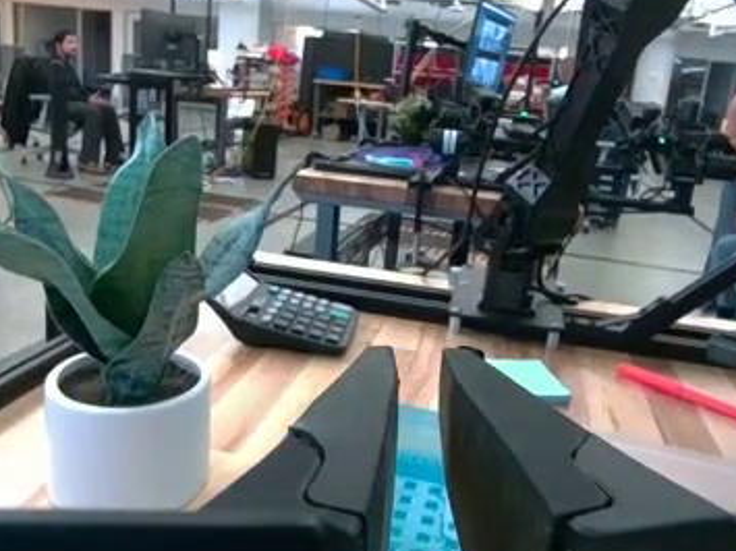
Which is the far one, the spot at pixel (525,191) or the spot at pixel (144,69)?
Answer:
The spot at pixel (144,69) is the more distant one.
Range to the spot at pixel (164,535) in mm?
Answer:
The camera is 35 millimeters from the spot at pixel (164,535).
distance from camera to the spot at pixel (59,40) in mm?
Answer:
That's 4808 millimeters.
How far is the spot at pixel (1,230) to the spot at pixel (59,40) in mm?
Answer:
Just about 5207 millimeters.
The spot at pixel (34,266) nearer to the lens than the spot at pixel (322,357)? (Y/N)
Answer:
Y
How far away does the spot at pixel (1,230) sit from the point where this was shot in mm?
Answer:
The spot at pixel (1,230) sits about 330 millimeters away.
